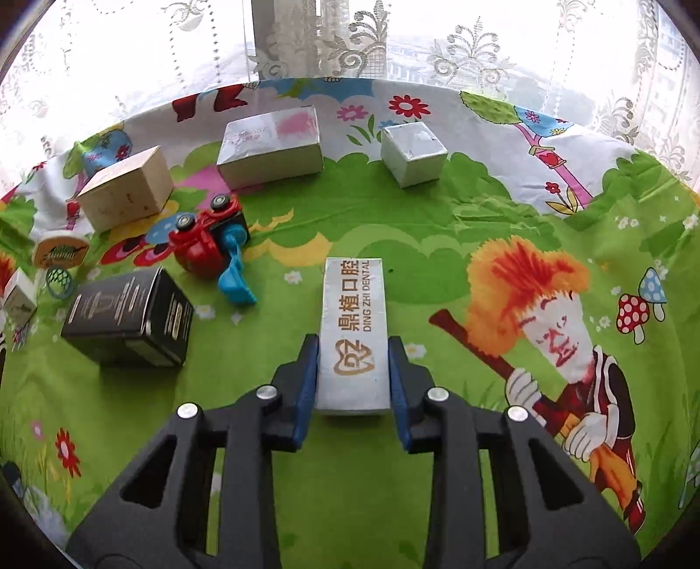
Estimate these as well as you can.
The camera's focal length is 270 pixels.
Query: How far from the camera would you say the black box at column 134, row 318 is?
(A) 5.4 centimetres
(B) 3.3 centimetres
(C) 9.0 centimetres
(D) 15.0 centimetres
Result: C
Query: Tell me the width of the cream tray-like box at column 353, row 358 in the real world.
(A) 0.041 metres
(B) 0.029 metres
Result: B
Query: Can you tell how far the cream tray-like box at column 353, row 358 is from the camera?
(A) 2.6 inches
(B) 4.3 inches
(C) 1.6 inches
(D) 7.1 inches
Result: B
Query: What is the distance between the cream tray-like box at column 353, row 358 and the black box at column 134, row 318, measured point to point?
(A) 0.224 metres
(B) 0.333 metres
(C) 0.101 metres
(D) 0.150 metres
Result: C
